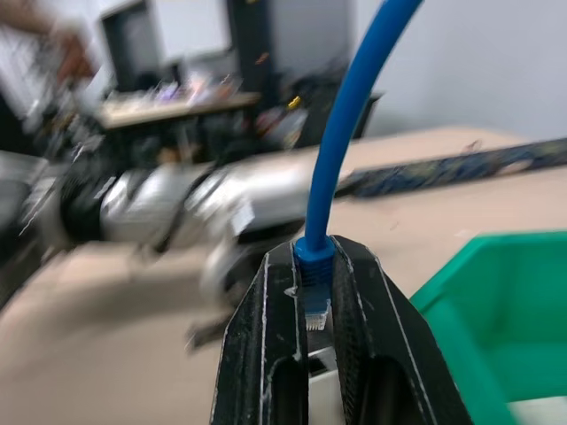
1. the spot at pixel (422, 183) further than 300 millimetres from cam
yes
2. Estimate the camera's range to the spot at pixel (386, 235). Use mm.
The camera is separated from the spot at pixel (386, 235) by 361 millimetres.
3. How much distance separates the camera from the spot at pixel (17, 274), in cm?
From the lens, the spot at pixel (17, 274) is about 25.0 centimetres away.
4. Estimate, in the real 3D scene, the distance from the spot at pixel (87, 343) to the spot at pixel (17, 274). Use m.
The actual distance between the spot at pixel (87, 343) and the spot at pixel (17, 274) is close to 0.072 metres.
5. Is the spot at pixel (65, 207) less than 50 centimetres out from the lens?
yes
